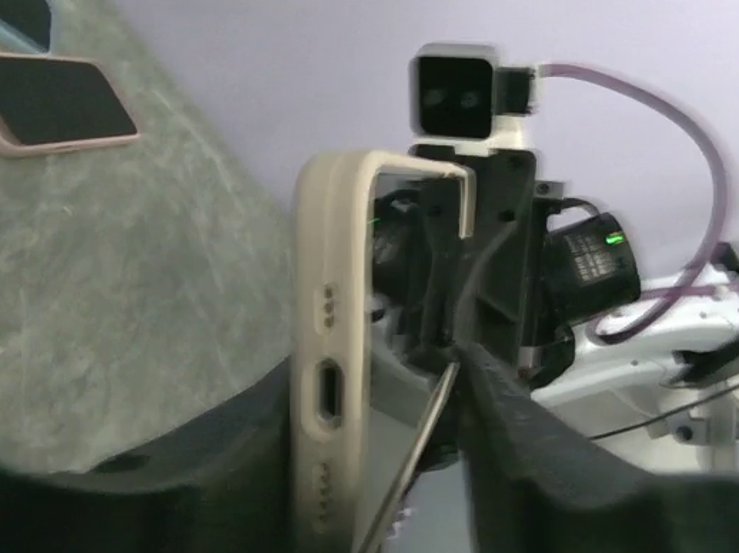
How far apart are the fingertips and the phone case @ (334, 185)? 6.6 cm
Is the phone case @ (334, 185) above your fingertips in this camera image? yes
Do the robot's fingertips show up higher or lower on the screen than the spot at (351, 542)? higher
